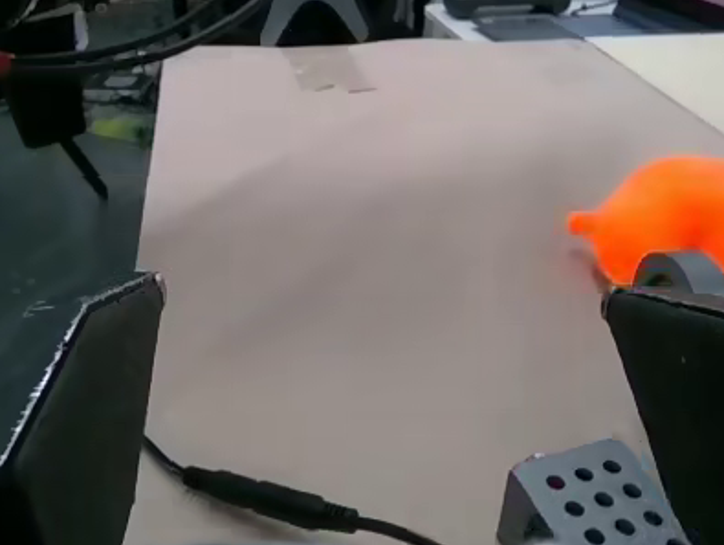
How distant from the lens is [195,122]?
50.4cm

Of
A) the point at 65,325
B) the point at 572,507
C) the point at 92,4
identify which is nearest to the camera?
the point at 65,325

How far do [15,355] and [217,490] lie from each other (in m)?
0.18

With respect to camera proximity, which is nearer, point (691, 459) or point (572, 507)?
point (691, 459)

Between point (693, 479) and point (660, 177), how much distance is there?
0.30 m

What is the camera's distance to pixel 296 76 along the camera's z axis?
584 mm

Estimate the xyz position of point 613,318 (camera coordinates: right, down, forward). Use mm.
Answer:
(35, 6, 102)

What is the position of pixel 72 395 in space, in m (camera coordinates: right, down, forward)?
(-0.027, 0.011, 0.067)

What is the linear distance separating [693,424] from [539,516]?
131 millimetres

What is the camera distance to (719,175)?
343 millimetres

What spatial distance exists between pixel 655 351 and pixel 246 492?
0.17m

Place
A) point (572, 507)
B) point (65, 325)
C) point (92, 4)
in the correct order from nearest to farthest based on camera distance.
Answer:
point (65, 325), point (572, 507), point (92, 4)

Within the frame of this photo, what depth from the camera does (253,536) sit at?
0.23 metres

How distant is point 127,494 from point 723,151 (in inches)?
19.47

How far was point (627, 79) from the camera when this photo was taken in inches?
23.75

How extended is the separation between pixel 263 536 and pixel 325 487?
29 mm

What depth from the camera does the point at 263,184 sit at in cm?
42.8

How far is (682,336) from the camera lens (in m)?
0.08

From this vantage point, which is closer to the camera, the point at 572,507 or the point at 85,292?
the point at 85,292

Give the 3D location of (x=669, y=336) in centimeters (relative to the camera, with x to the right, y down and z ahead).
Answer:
(3.7, 0.8, 8.7)

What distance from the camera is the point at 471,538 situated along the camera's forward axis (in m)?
0.23

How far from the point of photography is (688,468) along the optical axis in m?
0.09
